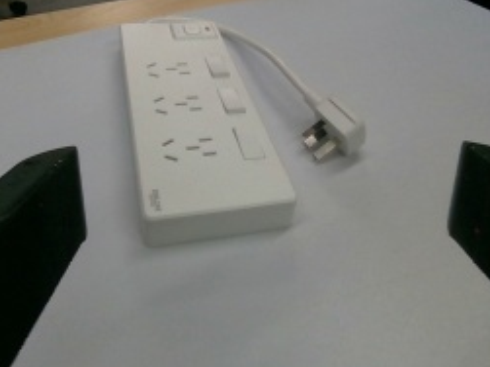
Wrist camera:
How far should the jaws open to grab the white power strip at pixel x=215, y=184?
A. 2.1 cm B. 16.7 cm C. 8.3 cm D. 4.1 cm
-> C. 8.3 cm
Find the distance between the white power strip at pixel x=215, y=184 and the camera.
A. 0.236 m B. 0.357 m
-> A. 0.236 m
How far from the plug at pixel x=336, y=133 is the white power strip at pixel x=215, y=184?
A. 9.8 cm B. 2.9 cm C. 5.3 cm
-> A. 9.8 cm
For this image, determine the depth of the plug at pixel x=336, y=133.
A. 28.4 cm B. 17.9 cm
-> A. 28.4 cm
